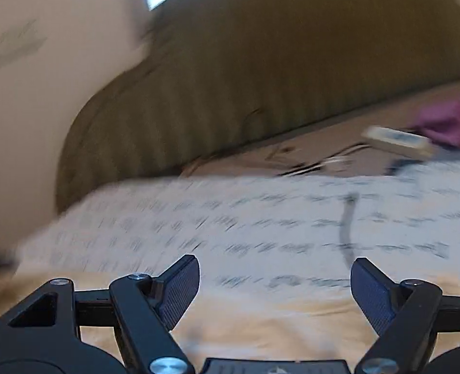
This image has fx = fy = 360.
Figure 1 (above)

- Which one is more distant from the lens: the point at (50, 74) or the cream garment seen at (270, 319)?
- the point at (50, 74)
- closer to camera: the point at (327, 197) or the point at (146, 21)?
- the point at (327, 197)
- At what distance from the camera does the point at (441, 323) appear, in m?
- 0.076 m
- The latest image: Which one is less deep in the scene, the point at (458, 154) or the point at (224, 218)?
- the point at (224, 218)
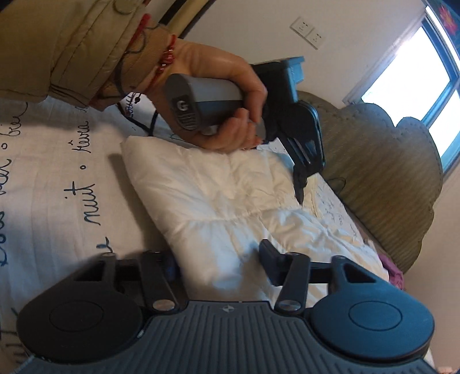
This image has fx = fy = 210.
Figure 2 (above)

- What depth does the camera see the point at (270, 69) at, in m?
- 0.204 m
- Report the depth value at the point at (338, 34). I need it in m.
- 0.738 m
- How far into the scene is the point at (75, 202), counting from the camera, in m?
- 0.115 m
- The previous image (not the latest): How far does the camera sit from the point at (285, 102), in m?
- 1.136 m
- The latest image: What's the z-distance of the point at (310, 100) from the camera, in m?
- 0.910 m
